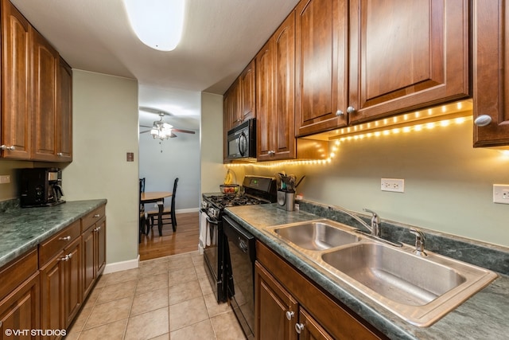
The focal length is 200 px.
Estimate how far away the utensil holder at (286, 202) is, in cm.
177.9
